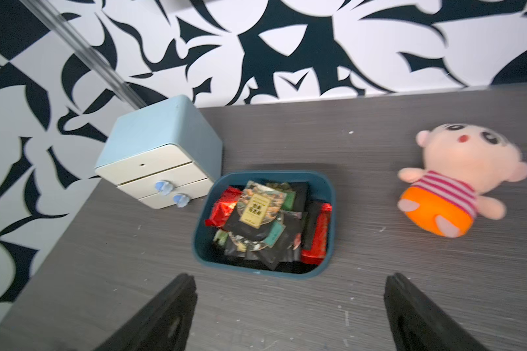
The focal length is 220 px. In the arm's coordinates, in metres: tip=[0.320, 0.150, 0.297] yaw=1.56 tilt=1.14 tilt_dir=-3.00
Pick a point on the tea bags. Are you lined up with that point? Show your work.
Tea bags: at (256, 210)
Where the gripper would land if it went straight down: (358, 320)
Gap right in the image ≈ -0.143 m
Gap up in the image ≈ 0.142 m
Image right, in the arm's axes = (cos(yaw), sin(yaw)) = (cos(1.56), sin(1.56)) = (0.011, 1.000)
Image up, in the arm's axes = (-sin(yaw), cos(yaw)) = (-1.000, 0.011)
Move = gap right * image right + gap up * image up = -0.143 * (0.011, 1.000) + 0.142 * (-1.000, 0.011) = (-0.144, -0.141) m
Goal = tip + move = (0.320, 0.150) + (-0.144, -0.141) = (0.176, 0.009) m
Length of the move = sqrt((-0.144)^2 + (-0.141)^2) = 0.202 m
Lined up (within 0.02 m)? 0.202 >= 0.02, so no
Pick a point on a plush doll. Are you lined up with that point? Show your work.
Plush doll: at (457, 184)
Where the gripper would land if it went straight down: (358, 320)
Gap right in the image ≈ 0.166 m
Gap up in the image ≈ 0.146 m
Image right, in the arm's axes = (cos(yaw), sin(yaw)) = (cos(1.56), sin(1.56)) = (0.011, 1.000)
Image up, in the arm's axes = (-sin(yaw), cos(yaw)) = (-1.000, 0.011)
Move = gap right * image right + gap up * image up = 0.166 * (0.011, 1.000) + 0.146 * (-1.000, 0.011) = (-0.144, 0.168) m
Goal = tip + move = (0.320, 0.150) + (-0.144, 0.168) = (0.176, 0.318) m
Length of the move = sqrt((-0.144)^2 + 0.168^2) = 0.221 m
Lined up (within 0.02 m)? 0.221 >= 0.02, so no
